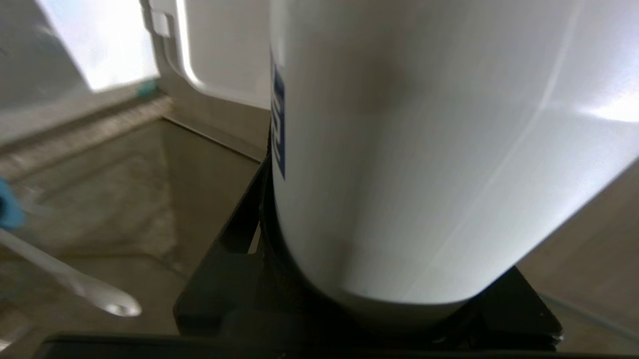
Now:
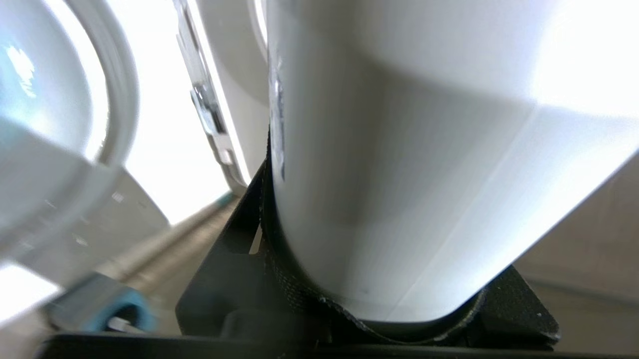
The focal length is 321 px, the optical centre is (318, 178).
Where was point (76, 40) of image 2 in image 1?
out of view
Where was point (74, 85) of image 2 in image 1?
out of view
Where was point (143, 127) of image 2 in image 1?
out of view
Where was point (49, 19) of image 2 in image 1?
out of view
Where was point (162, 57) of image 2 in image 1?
out of view
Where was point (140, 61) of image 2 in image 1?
out of view
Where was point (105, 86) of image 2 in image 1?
out of view
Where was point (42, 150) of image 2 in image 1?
out of view
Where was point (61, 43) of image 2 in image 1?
out of view
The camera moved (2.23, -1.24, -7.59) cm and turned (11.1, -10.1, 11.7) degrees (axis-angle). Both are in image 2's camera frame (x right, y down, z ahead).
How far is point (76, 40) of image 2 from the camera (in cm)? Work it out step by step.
In image 1: out of view, so can't triangulate
Depth by eye ≈ 32.2 cm
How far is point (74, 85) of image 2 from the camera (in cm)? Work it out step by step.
In image 1: out of view, so can't triangulate
Depth by eye ≈ 34.4 cm
